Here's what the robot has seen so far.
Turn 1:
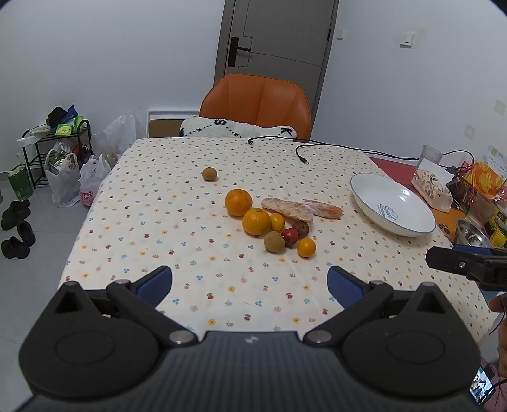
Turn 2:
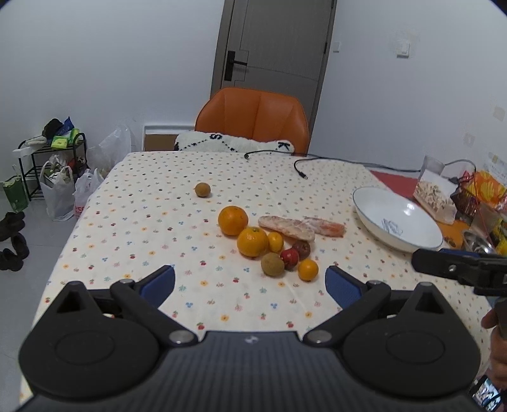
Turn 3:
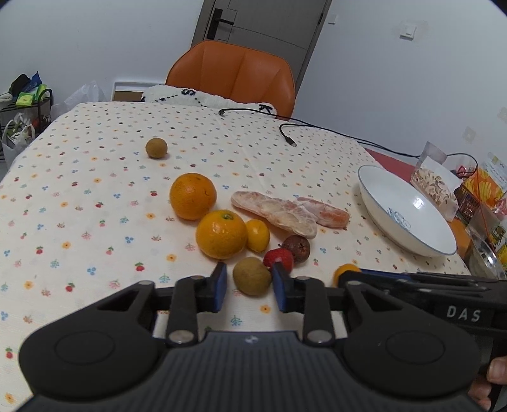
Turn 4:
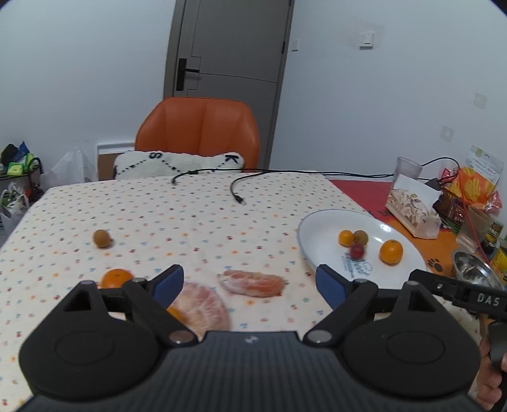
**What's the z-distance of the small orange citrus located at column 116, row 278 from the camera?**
I'd say 0.200 m.

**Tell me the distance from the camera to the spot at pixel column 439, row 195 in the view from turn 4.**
0.399 m or so.

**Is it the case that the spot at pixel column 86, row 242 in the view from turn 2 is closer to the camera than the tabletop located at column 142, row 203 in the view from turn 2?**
yes

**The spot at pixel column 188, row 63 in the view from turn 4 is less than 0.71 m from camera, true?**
no

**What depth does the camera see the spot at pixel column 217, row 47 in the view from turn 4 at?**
Approximately 1.354 m.

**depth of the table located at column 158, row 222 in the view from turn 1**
The table located at column 158, row 222 in the view from turn 1 sits about 0.323 m away.

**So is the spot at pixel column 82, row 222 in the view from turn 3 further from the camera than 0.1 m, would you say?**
yes

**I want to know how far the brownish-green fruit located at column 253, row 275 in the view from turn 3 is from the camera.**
About 0.158 m.

